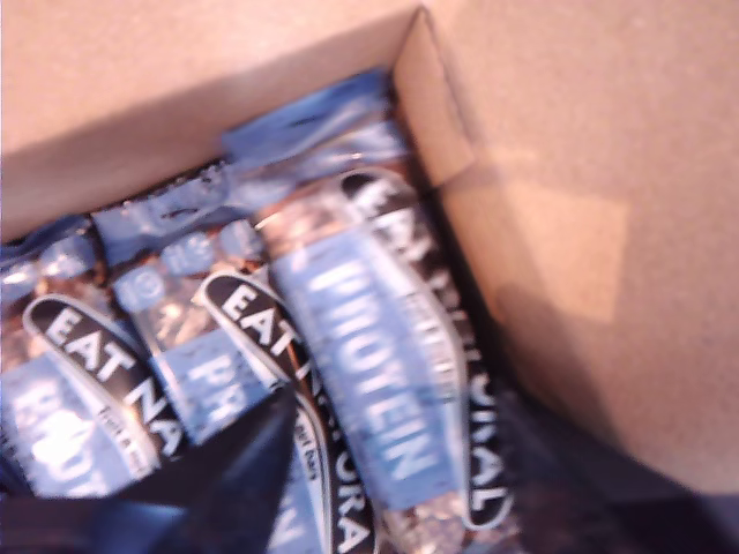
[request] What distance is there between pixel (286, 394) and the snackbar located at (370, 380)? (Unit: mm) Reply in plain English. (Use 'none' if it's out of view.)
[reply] Measured in 3D, the distance from pixel (286, 394) to the snackbar located at (370, 380) is 20 millimeters.
